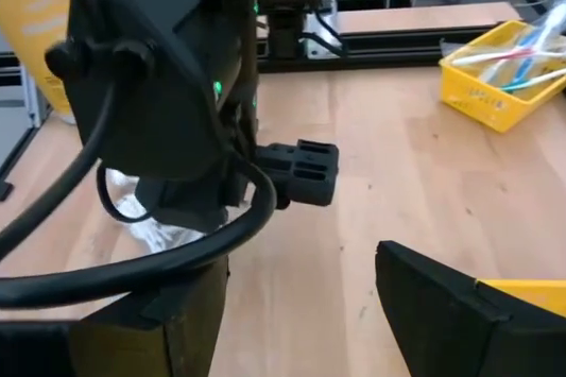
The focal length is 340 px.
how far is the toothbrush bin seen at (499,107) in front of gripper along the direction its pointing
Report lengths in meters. ~0.301 meters
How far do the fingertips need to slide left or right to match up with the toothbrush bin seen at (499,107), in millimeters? 255 millimeters to the right
